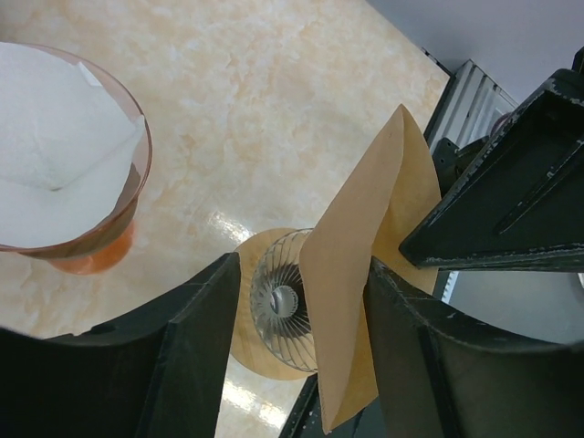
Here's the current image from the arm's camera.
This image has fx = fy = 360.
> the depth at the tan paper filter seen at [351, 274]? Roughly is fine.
15 cm from the camera.
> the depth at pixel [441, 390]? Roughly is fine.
6 cm from the camera.
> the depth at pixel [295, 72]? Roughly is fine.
53 cm from the camera.
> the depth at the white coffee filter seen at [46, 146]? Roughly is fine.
23 cm from the camera.
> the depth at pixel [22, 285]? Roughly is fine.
34 cm from the camera.
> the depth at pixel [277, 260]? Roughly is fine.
29 cm from the camera.
